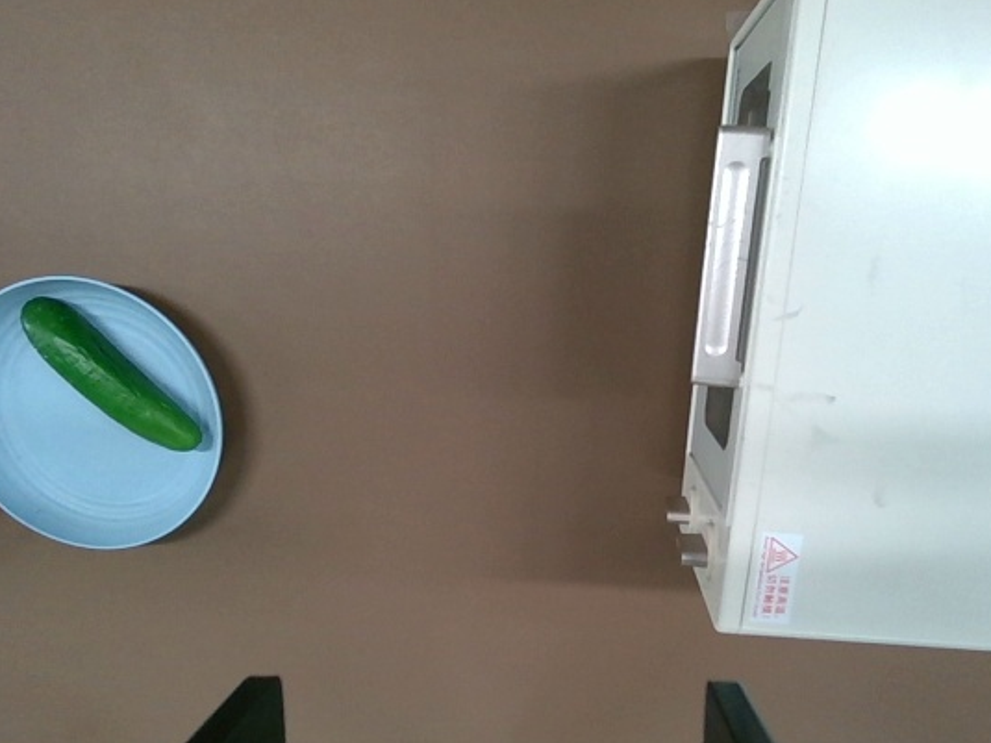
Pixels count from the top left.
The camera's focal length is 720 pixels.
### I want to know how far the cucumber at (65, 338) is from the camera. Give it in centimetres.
approx. 54.0 cm

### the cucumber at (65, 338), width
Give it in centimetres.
approx. 4.2 cm

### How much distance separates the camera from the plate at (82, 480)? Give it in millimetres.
approx. 608 mm

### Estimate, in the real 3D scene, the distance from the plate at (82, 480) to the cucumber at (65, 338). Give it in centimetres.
approx. 13.6 cm

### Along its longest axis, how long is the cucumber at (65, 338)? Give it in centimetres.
approx. 15.9 cm

